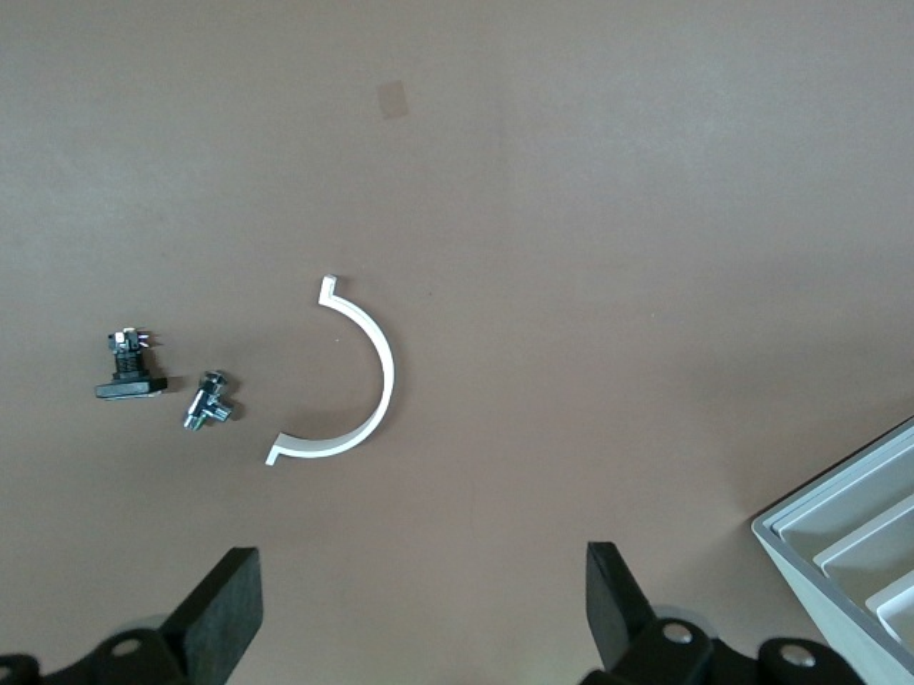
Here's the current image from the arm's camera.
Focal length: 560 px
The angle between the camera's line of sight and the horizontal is 77°.
